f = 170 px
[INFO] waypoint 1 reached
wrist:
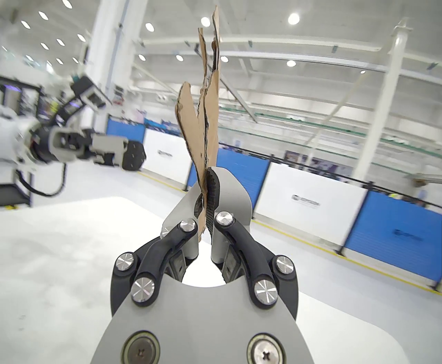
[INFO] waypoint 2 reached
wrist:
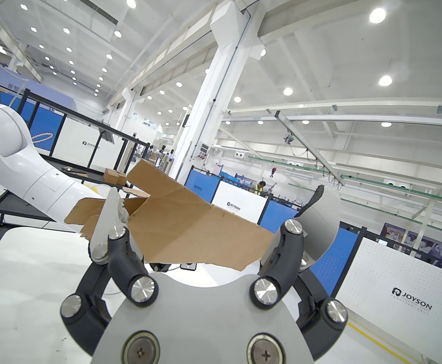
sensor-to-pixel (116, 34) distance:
4.7 m
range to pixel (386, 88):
3.1 m
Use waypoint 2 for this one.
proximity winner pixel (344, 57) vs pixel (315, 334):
pixel (315, 334)
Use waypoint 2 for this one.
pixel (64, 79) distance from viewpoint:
6.5 m
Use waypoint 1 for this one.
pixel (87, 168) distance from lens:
2.8 m
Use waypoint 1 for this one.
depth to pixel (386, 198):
2.1 m
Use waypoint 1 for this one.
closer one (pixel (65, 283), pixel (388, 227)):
pixel (65, 283)
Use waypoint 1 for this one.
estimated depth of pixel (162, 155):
3.1 m
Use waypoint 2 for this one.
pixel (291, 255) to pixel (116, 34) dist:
6.8 m
